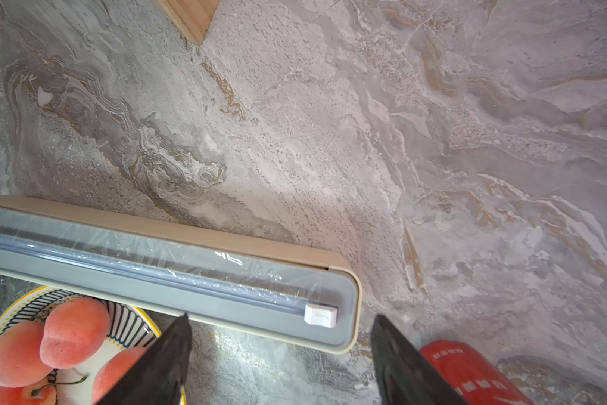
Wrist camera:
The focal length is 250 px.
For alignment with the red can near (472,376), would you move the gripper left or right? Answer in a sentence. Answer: Measured against the claw, the red can near (472,376) lies right.
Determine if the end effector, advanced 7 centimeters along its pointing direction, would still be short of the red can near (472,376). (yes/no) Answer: no
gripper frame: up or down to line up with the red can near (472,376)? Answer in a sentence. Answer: For pointing at the red can near (472,376), the required vertical shift in the tool frame is down.
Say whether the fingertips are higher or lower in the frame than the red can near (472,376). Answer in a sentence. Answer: In the frame, the fingertips appear higher than the red can near (472,376).
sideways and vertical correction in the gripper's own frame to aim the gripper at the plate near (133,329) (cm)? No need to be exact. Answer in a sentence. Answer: The sideways and vertical offset from the gripper's axis to the plate near (133,329) is 14 centimeters left and 13 centimeters down.
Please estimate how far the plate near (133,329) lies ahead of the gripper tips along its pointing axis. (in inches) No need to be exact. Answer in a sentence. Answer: Along the gripper's pointing direction, the plate near (133,329) lies ahead of the fingertips by 4 inches.
